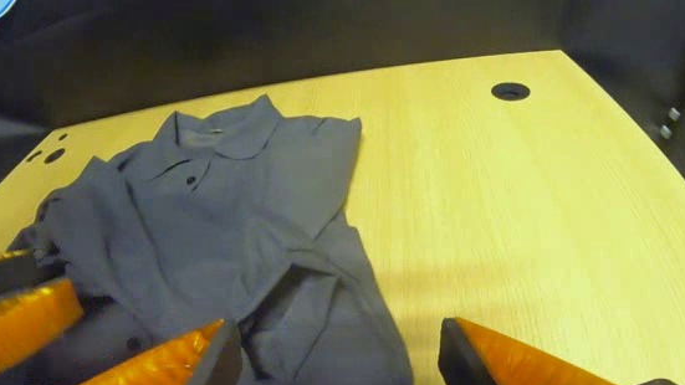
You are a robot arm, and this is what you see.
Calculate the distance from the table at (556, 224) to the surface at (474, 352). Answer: Straight line: 24.1cm.
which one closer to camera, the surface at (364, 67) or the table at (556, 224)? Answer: Should be the table at (556, 224).
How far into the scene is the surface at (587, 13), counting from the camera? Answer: Close to 49.3cm.
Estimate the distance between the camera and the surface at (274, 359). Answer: It's about 24.0cm away.
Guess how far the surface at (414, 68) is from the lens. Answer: 59.8cm from the camera.
